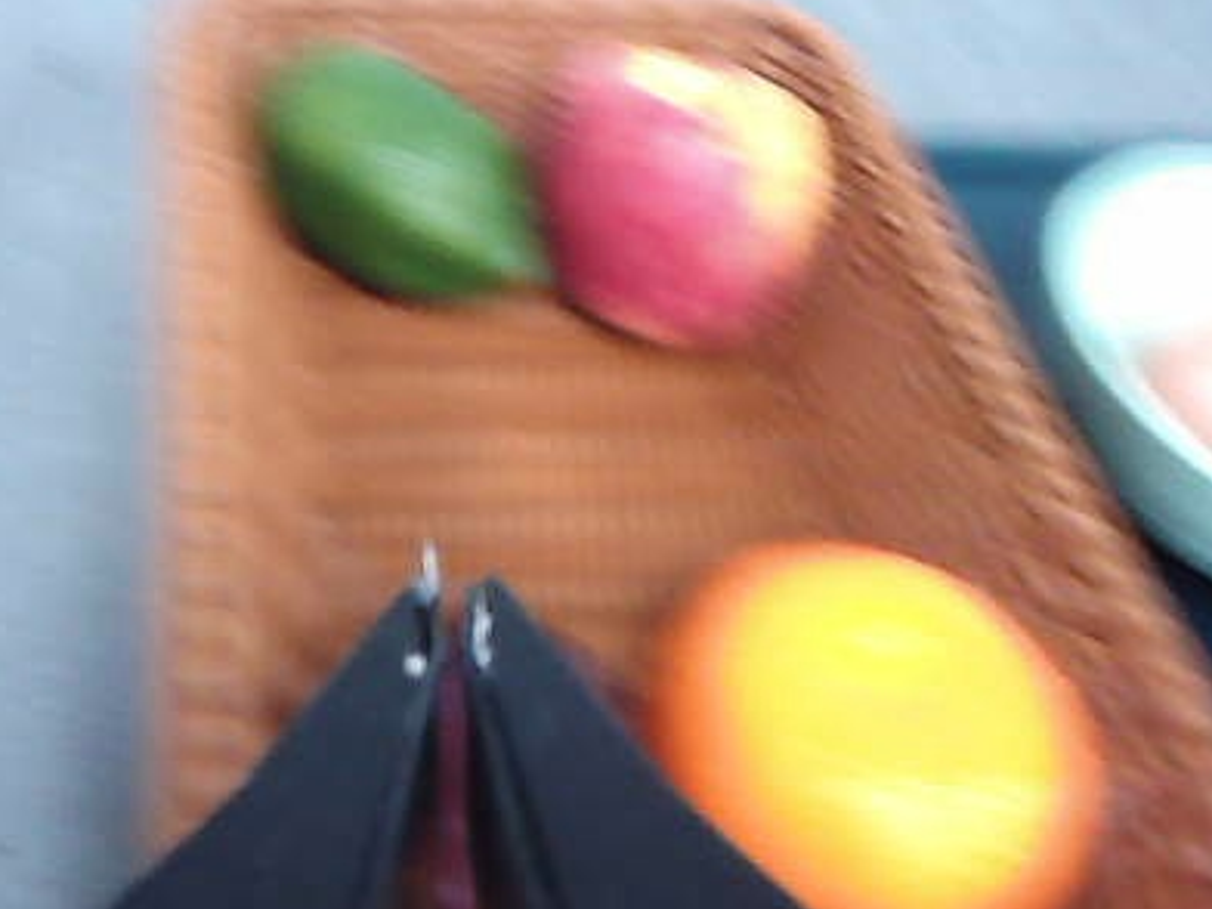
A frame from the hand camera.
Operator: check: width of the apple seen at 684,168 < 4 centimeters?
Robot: No
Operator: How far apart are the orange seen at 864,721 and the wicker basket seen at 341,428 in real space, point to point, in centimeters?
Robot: 15.4 centimeters
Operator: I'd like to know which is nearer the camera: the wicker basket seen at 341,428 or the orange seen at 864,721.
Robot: The orange
